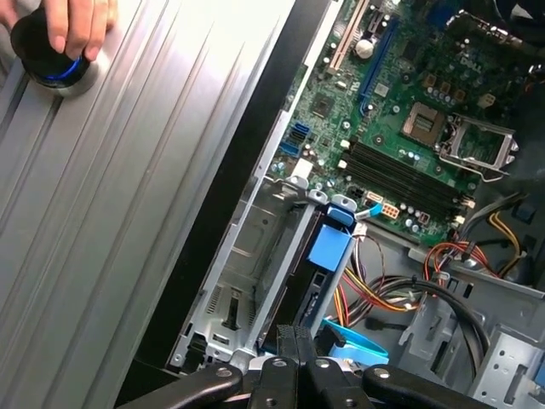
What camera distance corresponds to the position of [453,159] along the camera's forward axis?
0.362 m

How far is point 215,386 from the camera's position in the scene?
9.5 centimetres

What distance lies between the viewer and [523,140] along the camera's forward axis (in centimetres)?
34.3

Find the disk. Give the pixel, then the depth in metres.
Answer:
(300, 282), 0.224 metres

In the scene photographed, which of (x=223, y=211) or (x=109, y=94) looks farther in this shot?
(x=109, y=94)

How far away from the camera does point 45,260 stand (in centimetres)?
36.1

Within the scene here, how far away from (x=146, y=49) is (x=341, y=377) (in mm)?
380

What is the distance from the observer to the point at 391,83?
0.364 metres

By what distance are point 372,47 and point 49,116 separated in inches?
13.89

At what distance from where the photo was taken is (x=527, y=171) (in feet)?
1.057

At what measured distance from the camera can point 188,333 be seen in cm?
20.7

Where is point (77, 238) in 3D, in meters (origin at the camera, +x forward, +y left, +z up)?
(0.364, 0.212, -0.032)

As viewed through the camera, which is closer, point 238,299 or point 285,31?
point 285,31

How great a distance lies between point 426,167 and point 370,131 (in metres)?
0.074

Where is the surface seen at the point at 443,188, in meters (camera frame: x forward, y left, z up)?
(0.363, -0.185, 0.022)

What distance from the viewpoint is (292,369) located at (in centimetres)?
10.6

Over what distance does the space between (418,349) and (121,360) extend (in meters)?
0.315

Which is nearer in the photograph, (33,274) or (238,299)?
(238,299)
